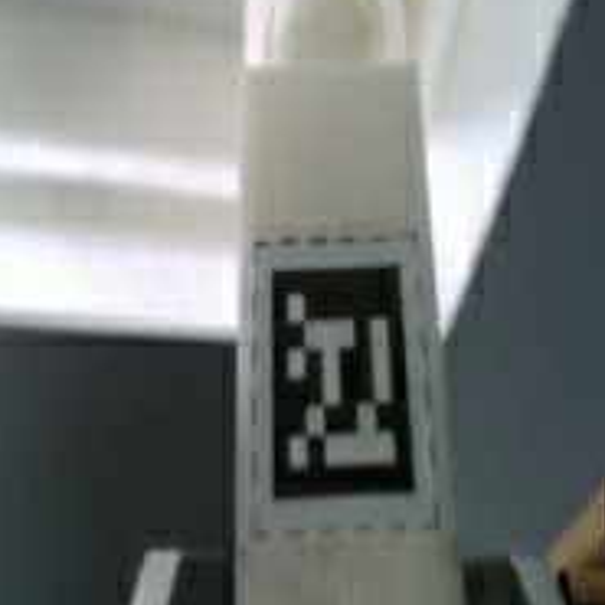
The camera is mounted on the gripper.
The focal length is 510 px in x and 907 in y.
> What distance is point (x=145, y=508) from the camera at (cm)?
Depth: 27 centimeters.
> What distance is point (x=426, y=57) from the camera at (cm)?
Depth: 15 centimeters.
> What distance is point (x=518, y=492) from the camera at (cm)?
Depth: 29 centimeters.
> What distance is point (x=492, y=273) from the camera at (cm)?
Depth: 19 centimeters.
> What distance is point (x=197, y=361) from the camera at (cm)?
Depth: 21 centimeters.
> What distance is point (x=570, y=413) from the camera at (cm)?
Depth: 25 centimeters.
